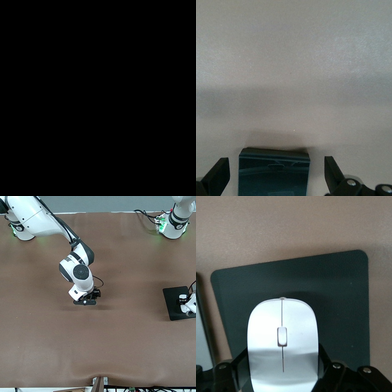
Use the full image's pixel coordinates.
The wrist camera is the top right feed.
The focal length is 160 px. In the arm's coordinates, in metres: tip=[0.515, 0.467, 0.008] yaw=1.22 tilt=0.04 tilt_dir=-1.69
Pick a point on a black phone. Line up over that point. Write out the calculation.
Black phone: pixel (274, 180)
Going straight down, the gripper lands at: (277, 159)
Gap right in the picture: about -0.002 m
Gap up in the picture: about -0.018 m
Picture right, in the arm's axes = (cos(yaw), sin(yaw)) = (cos(1.22), sin(1.22)) = (0.344, 0.939)
Picture up, in the arm's axes = (-sin(yaw), cos(yaw)) = (-0.939, 0.344)
Move = gap right * picture right + gap up * picture up = -0.002 * (0.344, 0.939) + (-0.018) * (-0.939, 0.344) = (0.016, -0.008) m
New position = tip + move = (0.515, 0.467) + (0.016, -0.008) = (0.531, 0.459) m
Distance to move = sqrt(0.016^2 + (-0.008)^2) = 0.018 m
Lined up before the move (within 0.02 m)? 0.018 < 0.02, so yes
